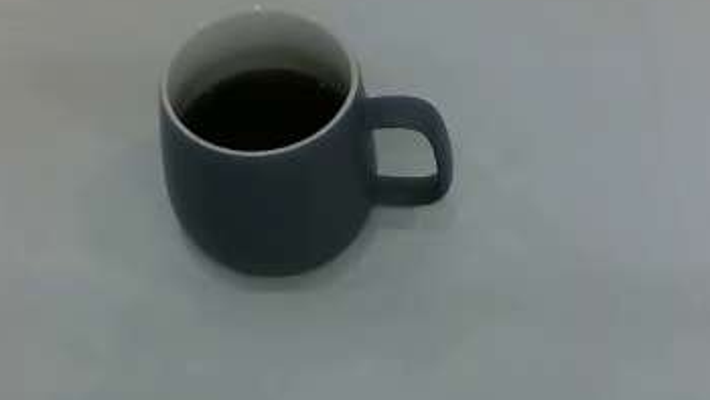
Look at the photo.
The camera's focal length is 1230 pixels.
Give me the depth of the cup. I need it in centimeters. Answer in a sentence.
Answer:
I'd say 49.6 centimetres.
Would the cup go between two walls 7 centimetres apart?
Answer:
no
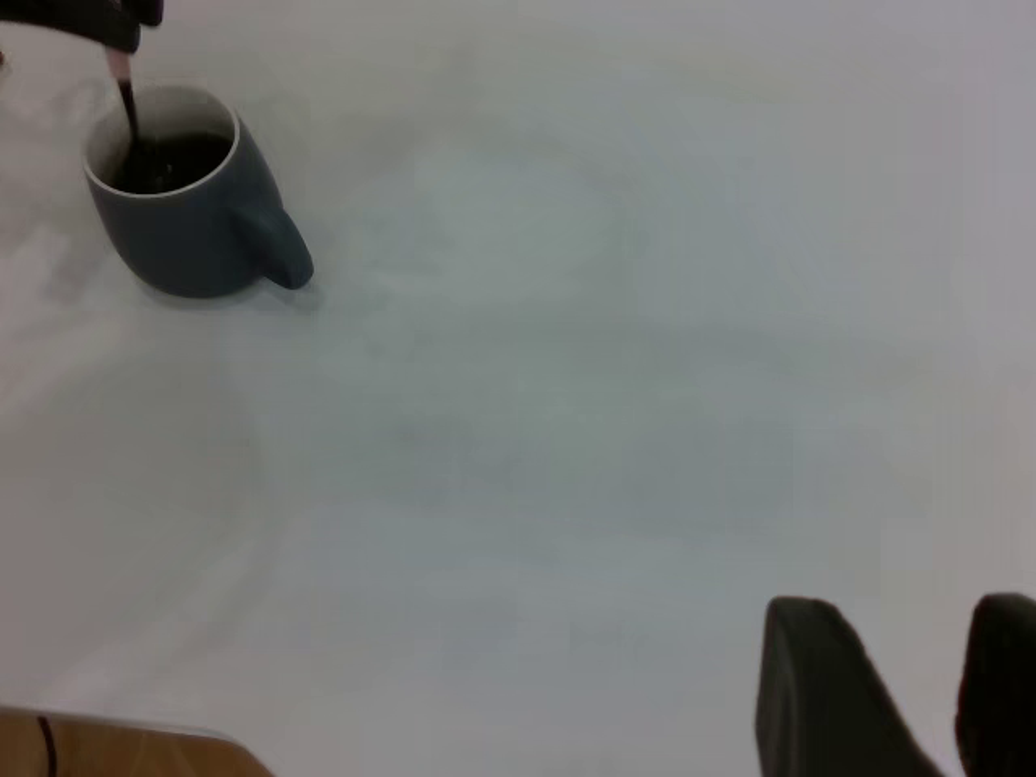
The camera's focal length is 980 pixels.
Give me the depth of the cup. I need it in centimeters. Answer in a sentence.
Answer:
I'd say 52.0 centimetres.
